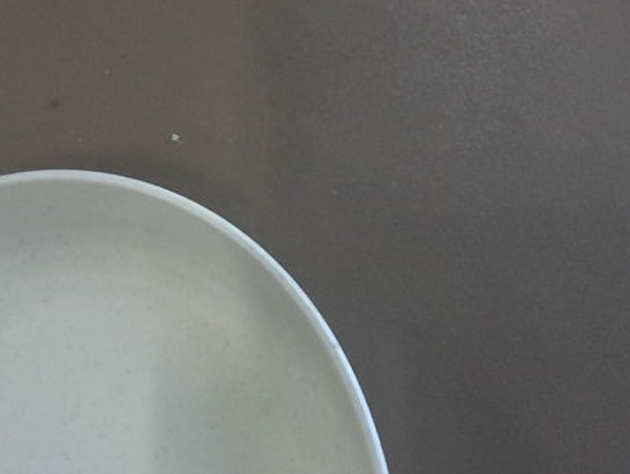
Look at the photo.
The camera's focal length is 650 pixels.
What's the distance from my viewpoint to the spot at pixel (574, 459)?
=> 166 millimeters.
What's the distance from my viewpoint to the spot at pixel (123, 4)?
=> 224 millimeters.
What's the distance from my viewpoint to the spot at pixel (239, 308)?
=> 187 millimeters.
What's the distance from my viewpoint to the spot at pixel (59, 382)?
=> 199 millimeters.
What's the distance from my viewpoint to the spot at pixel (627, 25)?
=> 183 millimeters.
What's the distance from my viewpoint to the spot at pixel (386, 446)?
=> 177 millimeters.
